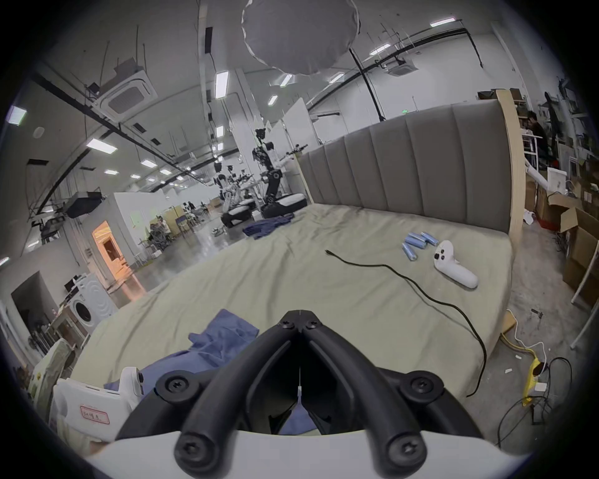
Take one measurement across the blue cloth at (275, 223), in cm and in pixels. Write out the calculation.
Actual size ≈ 30.5 cm
Edge pixels: (246, 234), (293, 217)
Size in pixels = √((293 - 246)² + (234 - 217)²) = 50 px
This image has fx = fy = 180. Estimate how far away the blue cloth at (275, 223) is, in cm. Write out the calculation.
Depth = focal length × actual size / size in pixels = 180 × 30.5 / 50 = 109.8 cm
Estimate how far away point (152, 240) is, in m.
5.092
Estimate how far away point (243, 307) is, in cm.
43.3
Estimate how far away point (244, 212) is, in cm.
397.2
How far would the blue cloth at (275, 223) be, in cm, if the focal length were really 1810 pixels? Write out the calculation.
Depth = focal length × actual size / size in pixels = 1810 × 30.5 / 50 = 1104.1 cm
